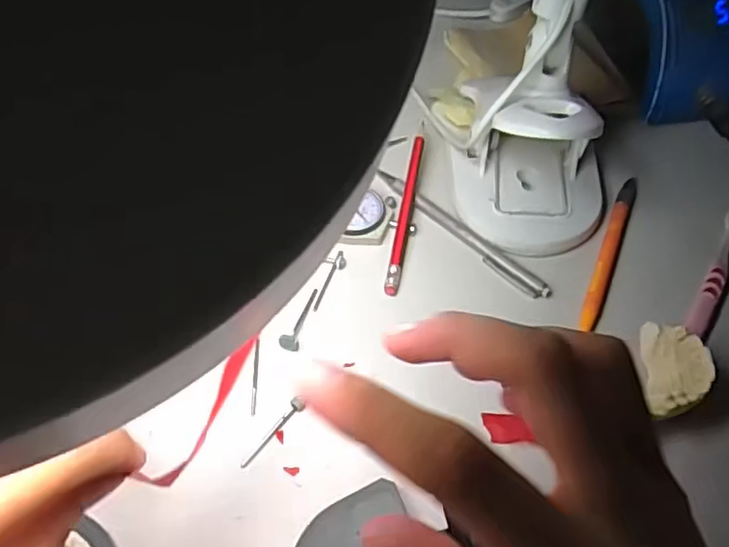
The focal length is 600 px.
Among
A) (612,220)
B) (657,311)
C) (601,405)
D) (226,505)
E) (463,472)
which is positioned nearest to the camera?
(463,472)

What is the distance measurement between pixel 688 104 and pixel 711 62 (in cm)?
3.0

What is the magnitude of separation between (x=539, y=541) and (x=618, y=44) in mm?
438

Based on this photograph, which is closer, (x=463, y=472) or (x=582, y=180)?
(x=463, y=472)

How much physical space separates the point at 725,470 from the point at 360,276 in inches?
8.49

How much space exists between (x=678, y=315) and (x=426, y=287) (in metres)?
0.14

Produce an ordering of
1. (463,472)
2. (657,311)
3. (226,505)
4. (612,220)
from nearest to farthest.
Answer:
(463,472) → (226,505) → (657,311) → (612,220)

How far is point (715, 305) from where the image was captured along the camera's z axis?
32.9 cm

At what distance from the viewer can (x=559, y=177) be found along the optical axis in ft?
1.24

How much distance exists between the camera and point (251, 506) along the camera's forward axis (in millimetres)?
277

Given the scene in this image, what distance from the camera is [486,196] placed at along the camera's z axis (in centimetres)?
37.0

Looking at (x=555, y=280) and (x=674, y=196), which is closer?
(x=555, y=280)

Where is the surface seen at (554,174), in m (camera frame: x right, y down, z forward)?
(0.122, -0.063, 0.377)

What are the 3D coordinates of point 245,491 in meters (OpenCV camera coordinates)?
(-0.055, 0.101, 0.280)

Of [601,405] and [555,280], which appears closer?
[601,405]

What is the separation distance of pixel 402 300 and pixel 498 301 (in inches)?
2.21

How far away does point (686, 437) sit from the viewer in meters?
0.30

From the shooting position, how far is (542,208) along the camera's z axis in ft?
1.19

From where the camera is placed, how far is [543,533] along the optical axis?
141mm

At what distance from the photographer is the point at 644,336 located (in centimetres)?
30.9

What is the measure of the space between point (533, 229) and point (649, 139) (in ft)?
0.44

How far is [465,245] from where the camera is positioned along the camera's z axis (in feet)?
1.19

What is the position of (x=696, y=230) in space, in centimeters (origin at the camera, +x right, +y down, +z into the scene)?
(20.9, -2.7, 36.7)
